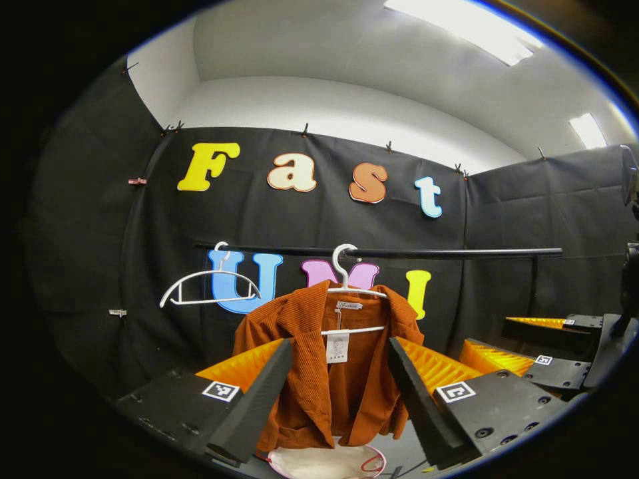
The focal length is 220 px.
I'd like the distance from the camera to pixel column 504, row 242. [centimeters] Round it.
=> Approx. 80 centimeters
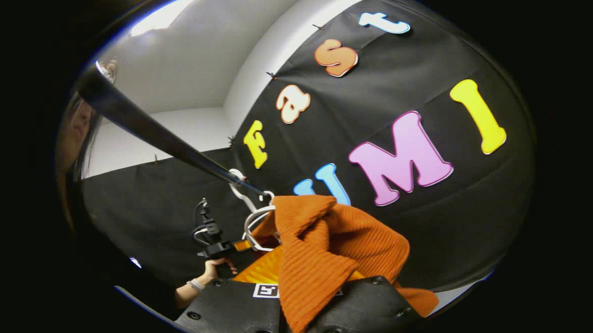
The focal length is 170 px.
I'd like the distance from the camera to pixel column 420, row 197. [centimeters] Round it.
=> Approx. 44 centimeters
